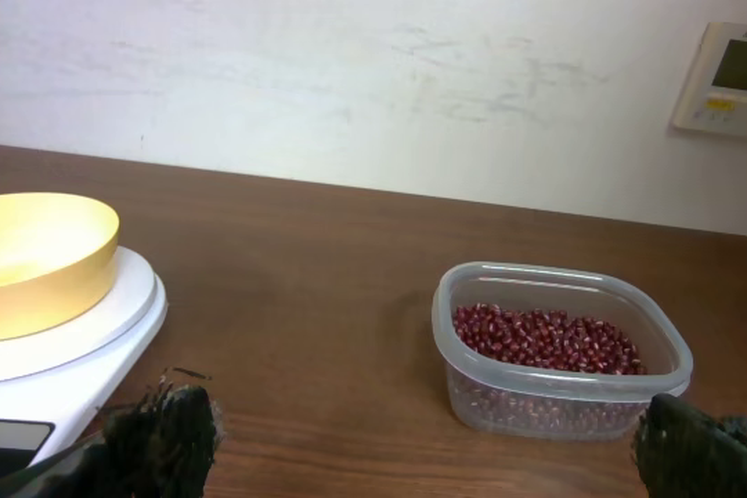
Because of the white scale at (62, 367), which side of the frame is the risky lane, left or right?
left
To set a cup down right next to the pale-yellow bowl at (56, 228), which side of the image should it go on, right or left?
left
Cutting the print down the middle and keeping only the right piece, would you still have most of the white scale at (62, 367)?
no
